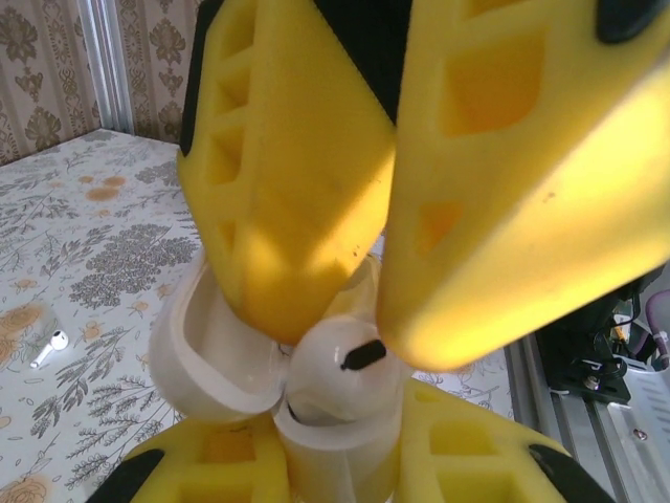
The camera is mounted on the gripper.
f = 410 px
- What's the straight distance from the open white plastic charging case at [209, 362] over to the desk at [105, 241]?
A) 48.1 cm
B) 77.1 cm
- A) 48.1 cm
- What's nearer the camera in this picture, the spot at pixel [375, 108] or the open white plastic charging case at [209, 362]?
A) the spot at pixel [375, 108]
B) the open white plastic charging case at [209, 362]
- B) the open white plastic charging case at [209, 362]
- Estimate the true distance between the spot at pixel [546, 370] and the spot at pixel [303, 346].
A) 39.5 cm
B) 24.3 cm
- A) 39.5 cm
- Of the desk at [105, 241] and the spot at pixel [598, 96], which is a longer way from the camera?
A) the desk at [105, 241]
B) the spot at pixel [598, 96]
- A) the desk at [105, 241]
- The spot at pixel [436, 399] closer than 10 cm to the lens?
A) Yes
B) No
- A) Yes
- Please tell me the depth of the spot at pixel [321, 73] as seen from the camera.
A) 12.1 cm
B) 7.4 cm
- B) 7.4 cm
